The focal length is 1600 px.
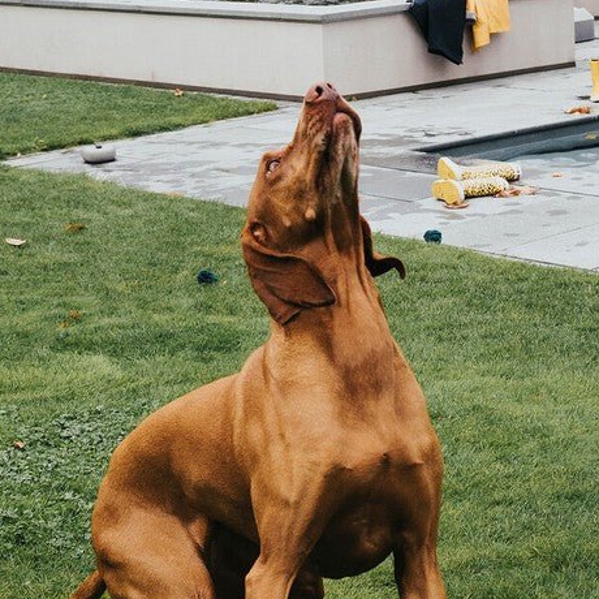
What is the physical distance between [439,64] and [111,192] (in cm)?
511

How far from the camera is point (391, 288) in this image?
7.11 meters

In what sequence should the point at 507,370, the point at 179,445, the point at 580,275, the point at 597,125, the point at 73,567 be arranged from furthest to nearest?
the point at 597,125 > the point at 580,275 > the point at 507,370 > the point at 73,567 > the point at 179,445

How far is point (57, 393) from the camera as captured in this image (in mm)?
5820

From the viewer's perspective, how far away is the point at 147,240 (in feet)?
27.0

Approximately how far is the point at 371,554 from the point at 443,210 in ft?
19.2

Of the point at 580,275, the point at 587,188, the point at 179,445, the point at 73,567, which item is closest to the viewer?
the point at 179,445

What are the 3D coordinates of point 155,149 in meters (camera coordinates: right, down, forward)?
(-1.00, -1.04, 11.06)

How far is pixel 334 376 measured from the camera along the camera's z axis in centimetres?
289

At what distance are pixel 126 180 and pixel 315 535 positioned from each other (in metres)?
7.19

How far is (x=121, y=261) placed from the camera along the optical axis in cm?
781

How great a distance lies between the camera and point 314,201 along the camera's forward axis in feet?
9.18

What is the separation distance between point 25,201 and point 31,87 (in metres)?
5.18

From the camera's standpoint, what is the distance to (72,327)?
669 centimetres

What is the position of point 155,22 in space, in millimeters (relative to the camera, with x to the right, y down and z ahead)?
(-1283, -2466, 14169)

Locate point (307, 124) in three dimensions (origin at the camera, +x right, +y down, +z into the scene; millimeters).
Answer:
(14, -298, 2721)

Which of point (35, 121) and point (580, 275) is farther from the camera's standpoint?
point (35, 121)

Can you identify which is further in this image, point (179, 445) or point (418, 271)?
point (418, 271)

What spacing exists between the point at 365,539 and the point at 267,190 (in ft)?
2.20

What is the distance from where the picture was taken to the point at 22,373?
6.08 meters

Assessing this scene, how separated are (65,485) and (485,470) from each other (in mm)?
1288

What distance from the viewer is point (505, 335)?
6378mm
